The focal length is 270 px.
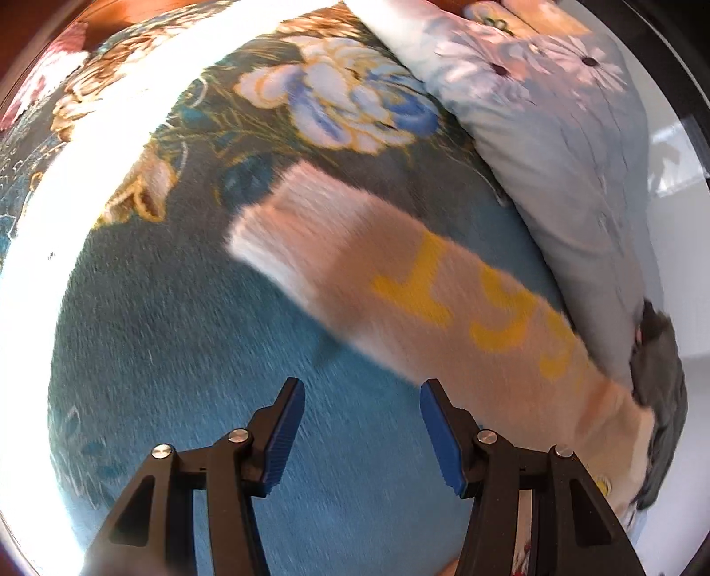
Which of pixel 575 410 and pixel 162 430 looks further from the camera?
pixel 575 410

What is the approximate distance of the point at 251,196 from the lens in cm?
14.6

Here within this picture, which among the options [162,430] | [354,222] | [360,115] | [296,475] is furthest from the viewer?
[360,115]

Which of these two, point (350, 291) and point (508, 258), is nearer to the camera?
point (350, 291)

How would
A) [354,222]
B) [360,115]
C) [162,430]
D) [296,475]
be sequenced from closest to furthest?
[162,430], [296,475], [354,222], [360,115]

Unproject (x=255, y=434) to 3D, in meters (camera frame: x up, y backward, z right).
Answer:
(-0.039, -0.074, -0.033)

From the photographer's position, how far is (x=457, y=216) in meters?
0.20

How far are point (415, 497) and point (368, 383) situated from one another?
0.09m

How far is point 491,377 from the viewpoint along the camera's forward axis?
159 mm

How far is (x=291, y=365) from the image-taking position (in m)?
0.14

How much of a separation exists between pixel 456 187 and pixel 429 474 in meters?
0.23

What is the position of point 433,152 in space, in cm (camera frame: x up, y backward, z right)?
(14.0, -20.6, 6.6)

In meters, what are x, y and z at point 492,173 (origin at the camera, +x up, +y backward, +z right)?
(0.140, -0.231, 0.137)

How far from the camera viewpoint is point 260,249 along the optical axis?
12.4 cm

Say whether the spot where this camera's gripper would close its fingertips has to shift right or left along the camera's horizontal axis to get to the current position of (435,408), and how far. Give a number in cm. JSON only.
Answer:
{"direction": "right", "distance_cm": 2.8}

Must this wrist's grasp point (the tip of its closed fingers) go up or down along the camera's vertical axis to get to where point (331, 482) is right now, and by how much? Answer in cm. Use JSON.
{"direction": "down", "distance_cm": 6.5}

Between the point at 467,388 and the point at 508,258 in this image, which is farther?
the point at 508,258

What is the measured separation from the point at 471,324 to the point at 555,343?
89mm

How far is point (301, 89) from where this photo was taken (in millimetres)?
173

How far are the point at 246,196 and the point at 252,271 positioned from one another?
50 millimetres

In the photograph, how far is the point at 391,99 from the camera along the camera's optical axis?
20.5 cm

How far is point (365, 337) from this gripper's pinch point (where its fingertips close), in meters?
0.02

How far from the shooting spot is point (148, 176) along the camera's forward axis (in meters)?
0.12

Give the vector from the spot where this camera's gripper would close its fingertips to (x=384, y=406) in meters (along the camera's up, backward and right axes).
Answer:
(-0.023, -0.022, 0.015)

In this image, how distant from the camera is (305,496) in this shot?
126 millimetres

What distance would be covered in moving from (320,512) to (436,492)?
8.4cm

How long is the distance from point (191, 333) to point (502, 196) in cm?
28.3
